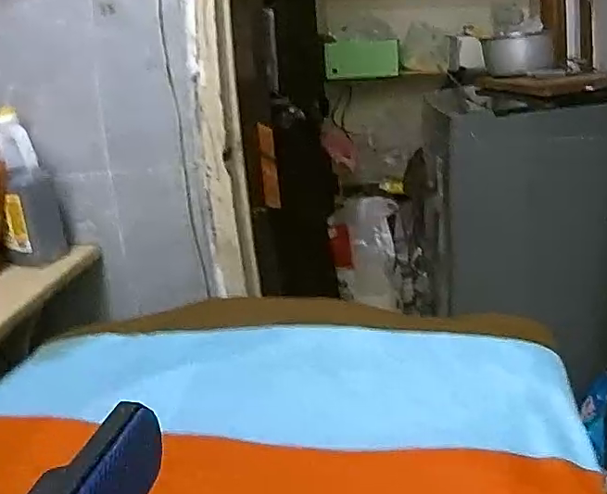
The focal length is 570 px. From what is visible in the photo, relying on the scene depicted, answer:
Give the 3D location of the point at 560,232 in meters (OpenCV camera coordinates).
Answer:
(0.550, -0.032, 1.141)

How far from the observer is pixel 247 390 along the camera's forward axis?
472mm

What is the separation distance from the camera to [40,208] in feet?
2.75

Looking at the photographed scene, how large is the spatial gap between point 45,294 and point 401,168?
138.3 cm

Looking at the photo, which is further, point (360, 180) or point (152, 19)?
point (360, 180)

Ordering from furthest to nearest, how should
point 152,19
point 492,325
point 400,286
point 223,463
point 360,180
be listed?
point 360,180 > point 400,286 > point 152,19 > point 492,325 > point 223,463

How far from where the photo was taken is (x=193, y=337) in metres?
0.56

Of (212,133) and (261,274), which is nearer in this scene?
(212,133)

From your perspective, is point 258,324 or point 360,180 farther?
point 360,180

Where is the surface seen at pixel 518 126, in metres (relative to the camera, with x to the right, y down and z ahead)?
(0.429, -0.246, 1.076)

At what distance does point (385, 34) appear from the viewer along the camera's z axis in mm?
1933

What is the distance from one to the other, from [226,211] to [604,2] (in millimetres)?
1311

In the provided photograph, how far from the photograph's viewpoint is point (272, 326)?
55.4cm

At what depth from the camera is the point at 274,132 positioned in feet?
5.21

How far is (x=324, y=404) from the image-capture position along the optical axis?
44.7 centimetres

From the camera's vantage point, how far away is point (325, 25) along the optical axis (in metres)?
2.01

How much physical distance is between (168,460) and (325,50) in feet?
5.50

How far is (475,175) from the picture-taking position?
1.12m

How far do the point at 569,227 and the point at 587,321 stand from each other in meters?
0.24

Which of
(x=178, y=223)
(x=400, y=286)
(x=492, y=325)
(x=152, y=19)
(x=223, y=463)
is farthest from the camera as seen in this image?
(x=400, y=286)

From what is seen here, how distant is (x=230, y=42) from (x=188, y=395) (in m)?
0.56

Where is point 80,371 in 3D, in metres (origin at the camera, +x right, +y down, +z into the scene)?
(-0.222, 0.119, 0.521)

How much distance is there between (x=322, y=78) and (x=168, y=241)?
1042 mm
